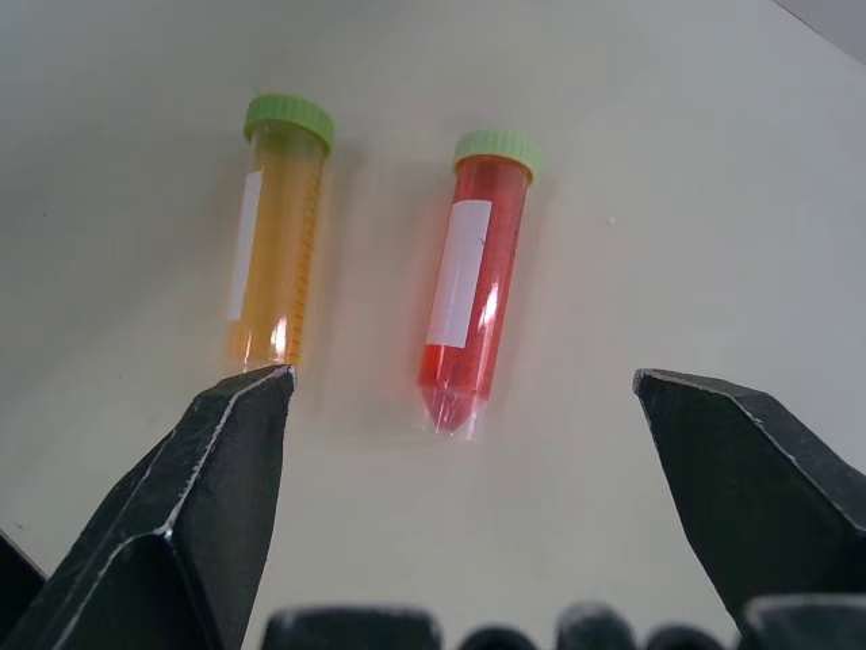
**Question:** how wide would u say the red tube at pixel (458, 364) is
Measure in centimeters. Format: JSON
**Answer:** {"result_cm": 2.7}

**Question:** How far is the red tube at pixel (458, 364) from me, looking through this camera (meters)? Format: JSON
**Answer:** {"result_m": 0.194}

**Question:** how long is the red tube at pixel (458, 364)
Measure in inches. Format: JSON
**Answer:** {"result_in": 4.3}

